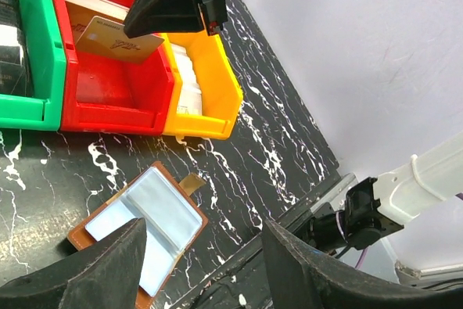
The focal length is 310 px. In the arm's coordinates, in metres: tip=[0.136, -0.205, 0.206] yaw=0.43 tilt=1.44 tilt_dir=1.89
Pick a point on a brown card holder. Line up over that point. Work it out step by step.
Brown card holder: pixel (80, 236)
Spot straight below the gripper: (73, 291)
Offset right in the picture ≈ -0.011 m, after correcting for the viewing angle (in raw pixels, the point is right of the landing spot)
Offset up in the picture ≈ 0.043 m
Picture right, in the arm's axes = (cos(yaw), sin(yaw)) = (cos(0.43), sin(0.43)) = (0.909, 0.417)
Picture up, in the arm's axes = (-sin(yaw), cos(yaw)) = (-0.417, 0.909)
Move = offset right × picture right + offset up × picture up = -0.011 × (0.909, 0.417) + 0.043 × (-0.417, 0.909) = (-0.028, 0.034) m
Target = tip + move = (0.136, -0.205) + (-0.028, 0.034) = (0.108, -0.171) m
Length of the move = √((-0.028)² + 0.034²) = 0.044 m
Lined up before the move (within 0.02 m)? 0.044 ≥ 0.02, so no
